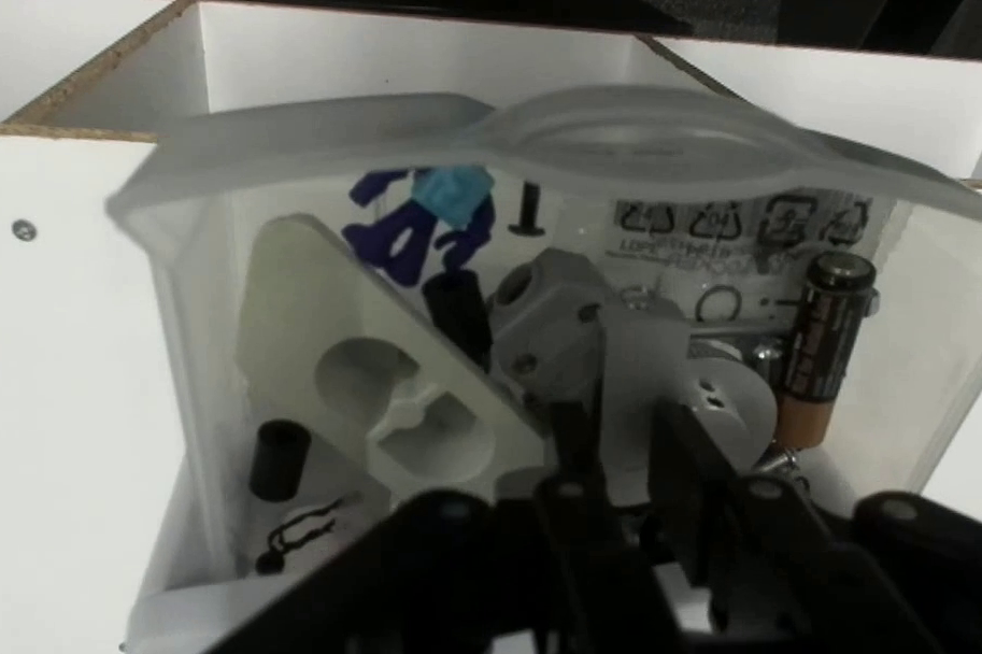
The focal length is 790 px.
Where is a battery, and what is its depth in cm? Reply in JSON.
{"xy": [840, 278], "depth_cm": 16.8}
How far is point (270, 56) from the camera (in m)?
0.525
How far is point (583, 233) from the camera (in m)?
0.164
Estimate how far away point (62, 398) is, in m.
0.311
